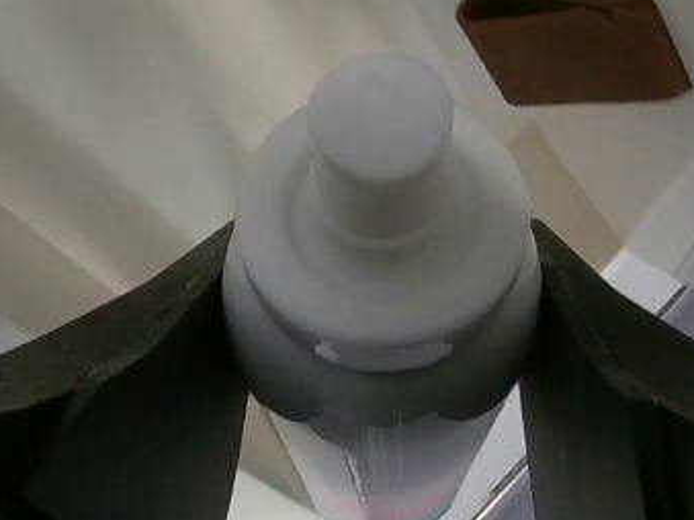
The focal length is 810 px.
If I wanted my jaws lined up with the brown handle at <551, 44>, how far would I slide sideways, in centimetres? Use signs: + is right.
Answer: 2.7
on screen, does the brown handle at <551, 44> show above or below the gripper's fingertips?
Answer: above
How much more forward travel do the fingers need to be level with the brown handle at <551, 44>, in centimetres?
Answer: 1.3
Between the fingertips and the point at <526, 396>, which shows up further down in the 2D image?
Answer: the point at <526, 396>
